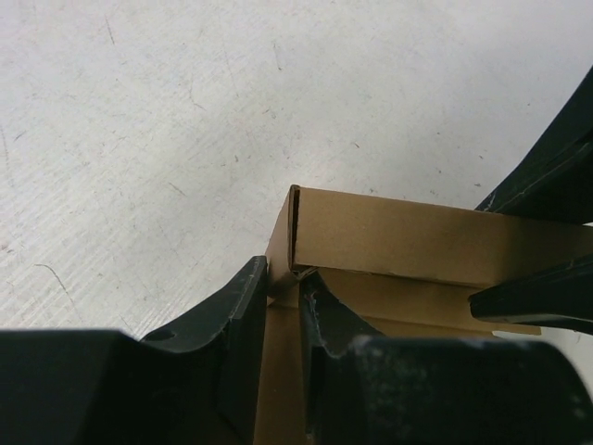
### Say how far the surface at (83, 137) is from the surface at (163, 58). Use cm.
6.7 cm.

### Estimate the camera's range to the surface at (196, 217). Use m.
0.184 m.

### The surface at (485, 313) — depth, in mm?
122 mm.

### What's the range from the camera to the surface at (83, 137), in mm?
187 mm.

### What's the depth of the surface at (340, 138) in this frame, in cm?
21.7 cm.

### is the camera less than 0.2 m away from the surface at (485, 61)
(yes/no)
No.

